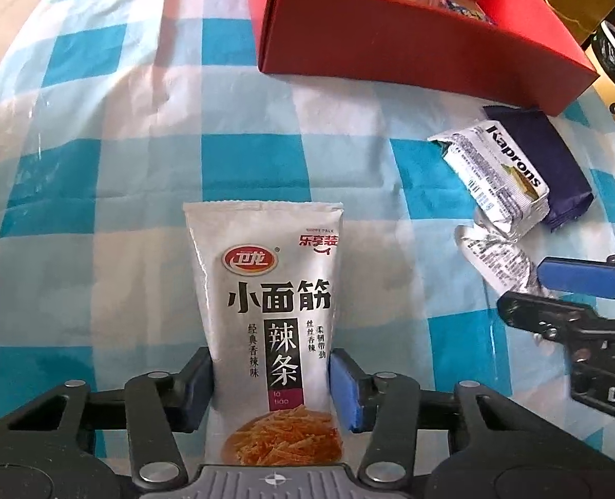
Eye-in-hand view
* **measured depth of the surface at (141, 438) (m):** 0.07
* **line length the surface at (475, 71) to the surface at (101, 164) (m):** 0.25
* **the surface at (484, 286) depth (m):** 0.21
